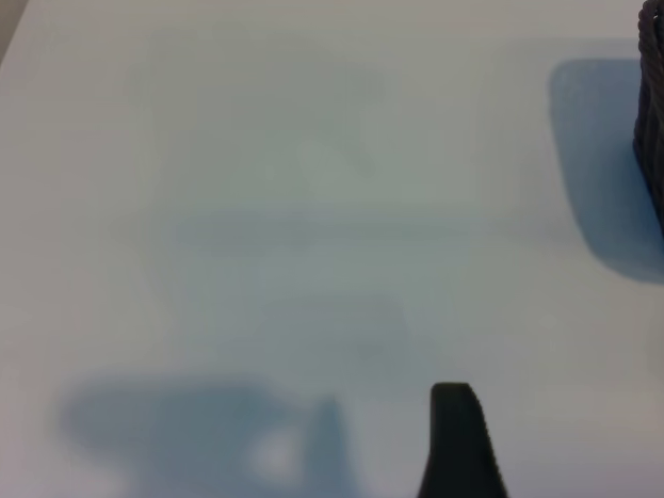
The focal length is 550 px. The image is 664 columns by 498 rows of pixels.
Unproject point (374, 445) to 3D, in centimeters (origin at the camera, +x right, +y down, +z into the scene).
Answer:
(2.0, 9.0, 25.7)

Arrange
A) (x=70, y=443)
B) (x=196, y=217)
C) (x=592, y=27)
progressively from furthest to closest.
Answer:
(x=592, y=27), (x=196, y=217), (x=70, y=443)

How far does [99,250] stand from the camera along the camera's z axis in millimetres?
306

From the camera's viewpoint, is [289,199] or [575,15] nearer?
[289,199]

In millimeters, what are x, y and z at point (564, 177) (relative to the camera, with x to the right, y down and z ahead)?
(143, -44, 337)

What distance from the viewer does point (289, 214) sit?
319 mm

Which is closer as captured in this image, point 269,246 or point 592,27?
point 269,246

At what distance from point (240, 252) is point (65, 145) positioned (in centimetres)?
13.5

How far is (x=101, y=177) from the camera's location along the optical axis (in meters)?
0.330

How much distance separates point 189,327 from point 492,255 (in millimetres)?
169

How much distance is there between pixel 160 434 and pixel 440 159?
8.67 inches

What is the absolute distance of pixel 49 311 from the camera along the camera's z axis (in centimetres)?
28.7

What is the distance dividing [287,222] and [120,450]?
14.1cm

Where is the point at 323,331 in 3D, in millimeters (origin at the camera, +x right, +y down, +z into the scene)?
(-4, 42, 284)

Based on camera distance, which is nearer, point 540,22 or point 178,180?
point 178,180

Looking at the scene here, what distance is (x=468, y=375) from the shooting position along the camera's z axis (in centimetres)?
27.3

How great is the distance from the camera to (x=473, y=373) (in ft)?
0.899

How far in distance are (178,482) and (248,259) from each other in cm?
11.4

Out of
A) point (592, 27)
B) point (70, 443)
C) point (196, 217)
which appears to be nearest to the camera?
point (70, 443)

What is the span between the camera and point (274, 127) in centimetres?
35.2

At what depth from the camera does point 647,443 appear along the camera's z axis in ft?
0.850

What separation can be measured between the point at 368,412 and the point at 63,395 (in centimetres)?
14.4

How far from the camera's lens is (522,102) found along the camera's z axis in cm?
36.9
